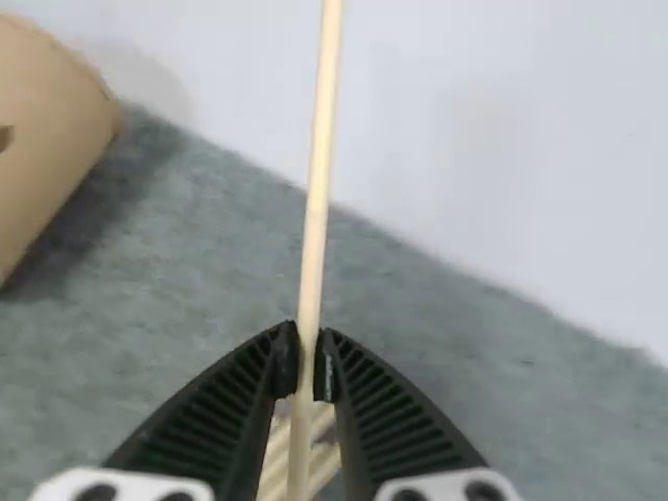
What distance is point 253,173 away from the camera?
0.883ft

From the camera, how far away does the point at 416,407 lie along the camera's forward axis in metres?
0.095

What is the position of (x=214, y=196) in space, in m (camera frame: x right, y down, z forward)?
(-0.061, -0.029, 0.255)

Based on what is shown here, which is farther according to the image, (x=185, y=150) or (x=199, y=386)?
(x=185, y=150)

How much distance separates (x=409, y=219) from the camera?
10.95 inches

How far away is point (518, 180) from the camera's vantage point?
24.7cm

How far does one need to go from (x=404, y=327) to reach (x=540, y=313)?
0.294 ft

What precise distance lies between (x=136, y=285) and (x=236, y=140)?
105 mm

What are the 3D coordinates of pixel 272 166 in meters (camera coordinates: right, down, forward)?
(-0.032, -0.049, 0.275)

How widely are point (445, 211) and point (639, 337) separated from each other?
14.0 cm

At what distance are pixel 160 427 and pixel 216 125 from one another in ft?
0.716

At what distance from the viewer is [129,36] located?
0.258m

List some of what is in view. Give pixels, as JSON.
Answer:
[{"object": "paper cup", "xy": [42, 137]}]

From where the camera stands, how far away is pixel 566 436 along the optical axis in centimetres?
23.5

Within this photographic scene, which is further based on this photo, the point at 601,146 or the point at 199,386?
the point at 601,146

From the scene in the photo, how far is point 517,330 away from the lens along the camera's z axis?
26.1 centimetres

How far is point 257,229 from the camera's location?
252mm
